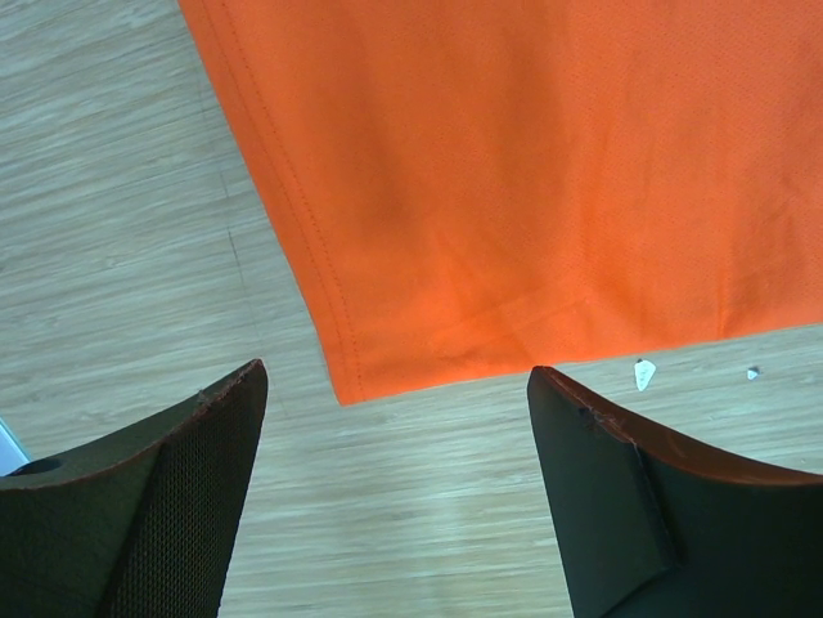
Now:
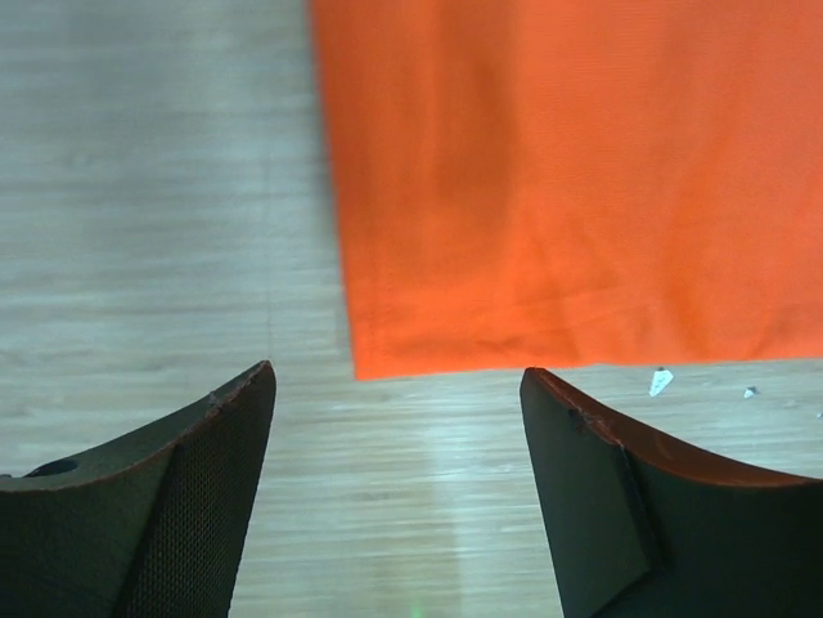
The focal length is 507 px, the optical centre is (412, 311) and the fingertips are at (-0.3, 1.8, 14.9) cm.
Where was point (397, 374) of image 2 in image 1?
[376, 397]
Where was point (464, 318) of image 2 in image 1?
[420, 338]
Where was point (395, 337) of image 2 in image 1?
[365, 364]
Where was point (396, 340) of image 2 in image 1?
[367, 366]
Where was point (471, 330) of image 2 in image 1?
[429, 348]
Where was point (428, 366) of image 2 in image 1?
[401, 386]
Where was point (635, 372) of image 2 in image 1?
[612, 367]
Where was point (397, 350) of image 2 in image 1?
[370, 375]
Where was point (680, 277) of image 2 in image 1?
[611, 267]
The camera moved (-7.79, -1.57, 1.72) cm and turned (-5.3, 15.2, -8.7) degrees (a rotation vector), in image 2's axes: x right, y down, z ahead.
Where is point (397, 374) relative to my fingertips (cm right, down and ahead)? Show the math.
Same point in image 1: (376, 397)
Lens distortion: small
Without the rotation = (376, 397) rotated by (5.3, -15.2, 8.7) degrees = (227, 336)
Shift in x = 227 - 397 = -170 px
Pixels from centre = 227 - 412 = -185 px
Depth = (focal length · move right - pixels from centre · move ahead) / shift = (507 · (-7.79) - (-185) · 1.72) / (-170) = (-3949.53 - (-318.2)) / (-170) = -3631.33 / (-170) = 21.4 cm
Right of the camera = (x - centre x) · depth / focal length = (397 - 412) · 21.4 / 507 = -0.6 cm
Down from the camera = (y - centre y) · depth / focal length = (374 - 311) · 21.4 / 507 = 2.7 cm
From the fingertips = (right, down, depth) - fingertips = (-0.6, 2.7, 21.4) - (-0.3, 1.8, 14.9) = (-0.3, 0.9, 6.5) cm
Between the fingers? no
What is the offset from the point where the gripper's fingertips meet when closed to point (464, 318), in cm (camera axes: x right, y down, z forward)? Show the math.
Same point in image 1: (420, 338)
Lens distortion: small
Without the rotation = (420, 338) rotated by (5.3, -15.2, 8.7) degrees = (283, 282)
Shift in x = 283 - 464 = -181 px
Pixels from centre = 283 - 412 = -129 px
Depth = (focal length · move right - pixels from centre · move ahead) / shift = (507 · (-7.79) - (-129) · 1.72) / (-181) = (-3949.53 - (-221.88)) / (-181) = -3727.65 / (-181) = 20.6 cm
Right of the camera = (x - centre x) · depth / focal length = (464 - 412) · 20.6 / 507 = 2.1 cm
Down from the camera = (y - centre y) · depth / focal length = (318 - 311) · 20.6 / 507 = 0.3 cm
From the fingertips = (right, down, depth) - fingertips = (2.1, 0.3, 20.6) - (-0.3, 1.8, 14.9) = (2.4, -1.5, 5.7) cm
Between the fingers? no
